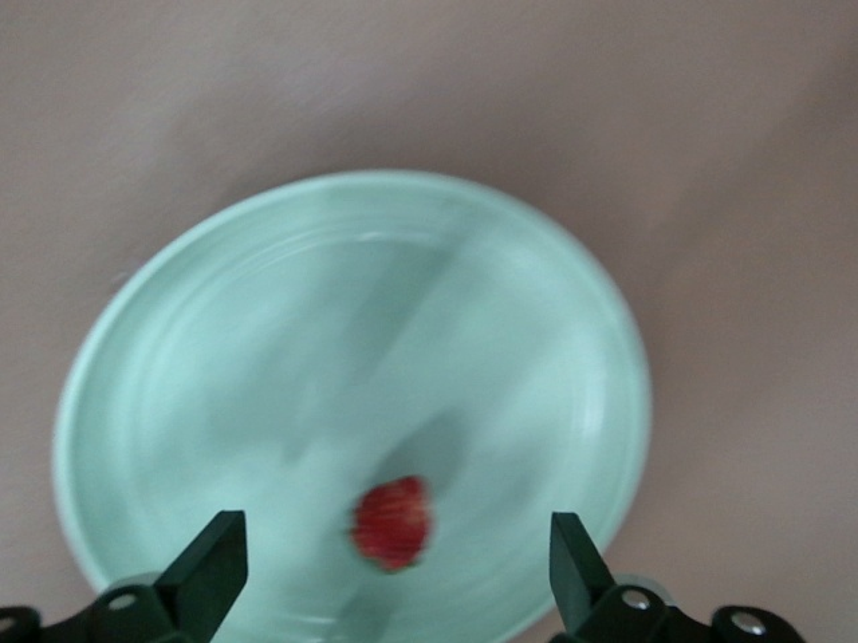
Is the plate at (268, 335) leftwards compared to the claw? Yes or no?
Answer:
Yes
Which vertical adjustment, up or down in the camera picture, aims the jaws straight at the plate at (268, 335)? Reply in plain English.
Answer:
In the wrist camera frame, the gripper points at the plate at (268, 335) by going up.
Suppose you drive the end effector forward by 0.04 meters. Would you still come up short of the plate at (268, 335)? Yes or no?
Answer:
No
